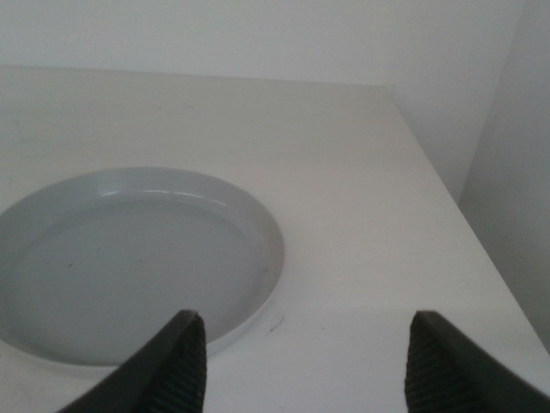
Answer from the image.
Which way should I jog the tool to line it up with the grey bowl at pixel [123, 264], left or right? Left
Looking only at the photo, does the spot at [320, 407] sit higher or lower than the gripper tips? Lower
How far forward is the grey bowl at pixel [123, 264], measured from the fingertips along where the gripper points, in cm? 20 centimeters
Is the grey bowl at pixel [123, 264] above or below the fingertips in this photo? Above
